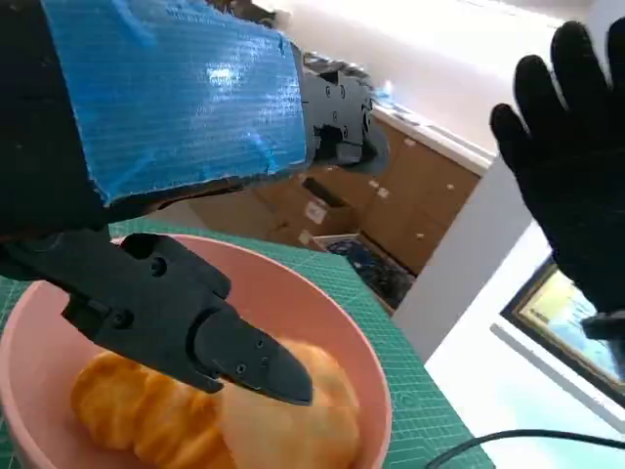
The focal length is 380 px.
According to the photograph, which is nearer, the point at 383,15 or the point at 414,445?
the point at 414,445

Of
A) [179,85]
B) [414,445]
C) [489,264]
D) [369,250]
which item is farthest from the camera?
[369,250]

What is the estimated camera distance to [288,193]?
1971 millimetres

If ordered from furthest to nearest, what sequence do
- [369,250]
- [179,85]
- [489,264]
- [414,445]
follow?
[369,250]
[489,264]
[414,445]
[179,85]

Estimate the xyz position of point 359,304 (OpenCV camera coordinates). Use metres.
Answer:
(0.061, 0.085, 0.482)

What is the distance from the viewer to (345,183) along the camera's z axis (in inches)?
77.65

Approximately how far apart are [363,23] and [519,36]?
88.9 centimetres

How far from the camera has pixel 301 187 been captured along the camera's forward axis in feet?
6.274

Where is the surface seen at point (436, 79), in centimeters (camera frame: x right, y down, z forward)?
(65.4, -82.4, 199.7)

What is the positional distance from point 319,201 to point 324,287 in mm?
1364

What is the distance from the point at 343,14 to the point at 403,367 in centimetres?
244.1

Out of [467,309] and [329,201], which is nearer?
[467,309]

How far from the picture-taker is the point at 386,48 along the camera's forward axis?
216.1 cm

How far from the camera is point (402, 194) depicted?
175.4 cm

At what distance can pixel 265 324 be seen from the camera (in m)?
0.294

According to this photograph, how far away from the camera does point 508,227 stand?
0.815 metres

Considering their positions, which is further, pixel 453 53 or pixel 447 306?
pixel 453 53

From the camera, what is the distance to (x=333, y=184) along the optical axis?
202.1cm

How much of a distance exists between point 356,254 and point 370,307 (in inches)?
50.31

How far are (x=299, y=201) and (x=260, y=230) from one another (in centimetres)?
30.5

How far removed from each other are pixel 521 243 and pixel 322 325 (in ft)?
2.295

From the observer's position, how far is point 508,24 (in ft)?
5.708

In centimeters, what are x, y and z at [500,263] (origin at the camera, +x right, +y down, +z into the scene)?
(40.9, 5.7, 82.5)
